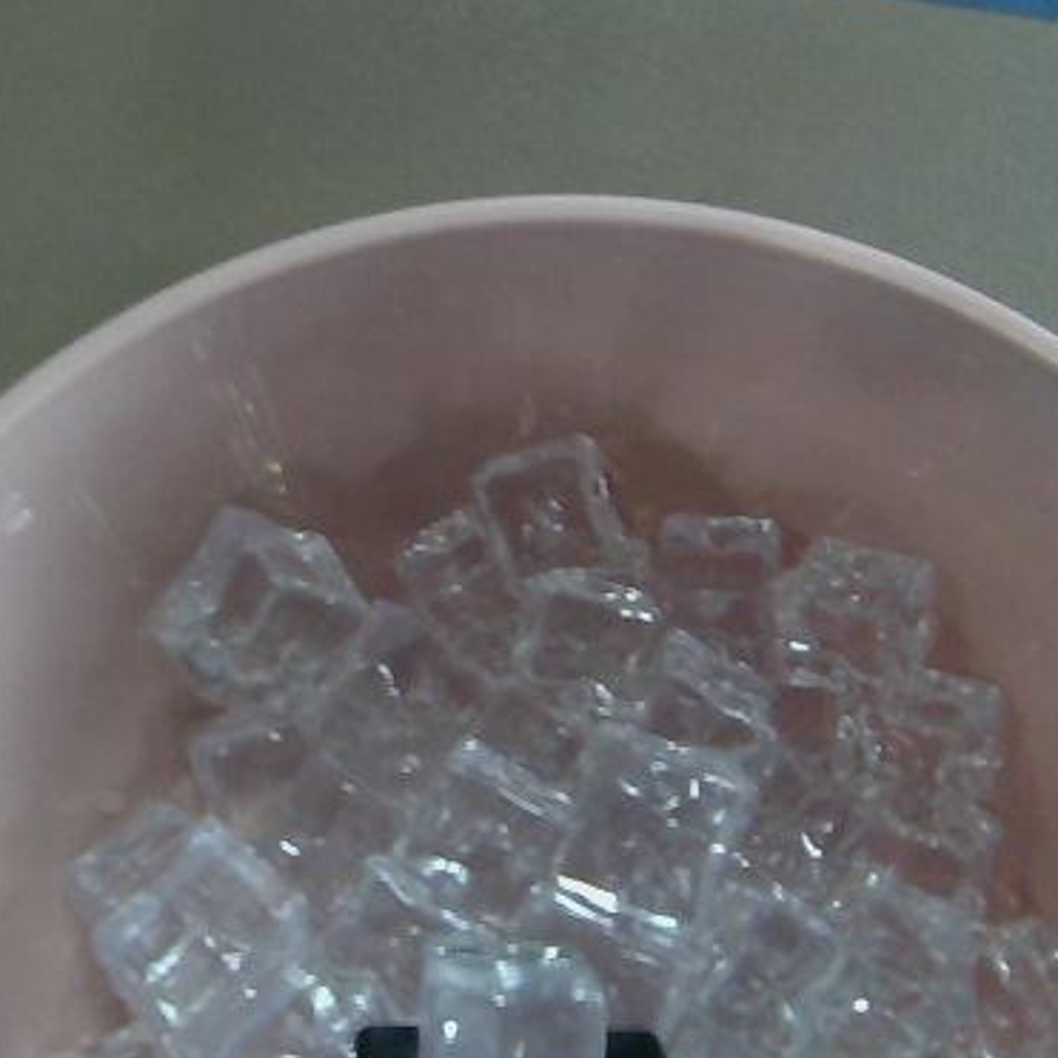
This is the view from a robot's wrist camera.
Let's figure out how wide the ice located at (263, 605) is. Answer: 2.7 cm
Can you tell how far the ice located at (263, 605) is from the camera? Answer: 20.5 cm
